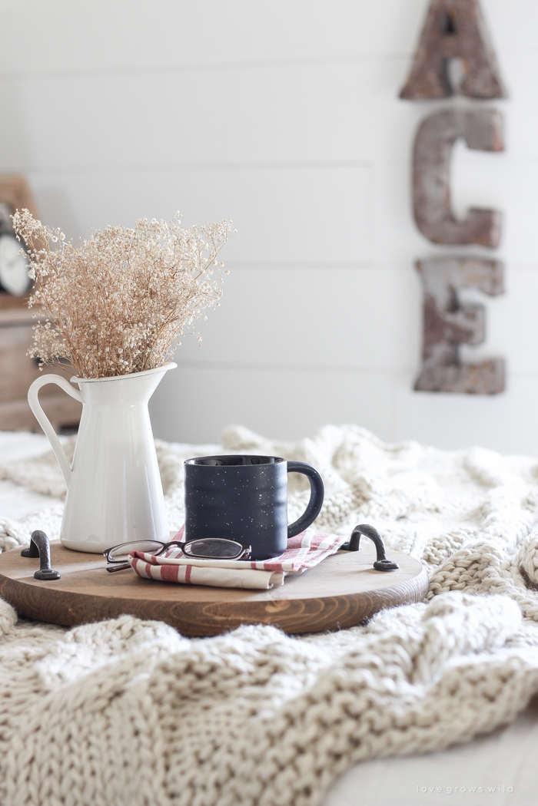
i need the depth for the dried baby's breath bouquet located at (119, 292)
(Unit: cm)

114.6

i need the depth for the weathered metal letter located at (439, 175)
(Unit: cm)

280.1

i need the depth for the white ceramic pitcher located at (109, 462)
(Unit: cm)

116.1

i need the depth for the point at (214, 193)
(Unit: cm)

311.7

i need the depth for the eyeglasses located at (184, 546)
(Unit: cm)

108.0

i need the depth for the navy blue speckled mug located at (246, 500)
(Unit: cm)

107.2

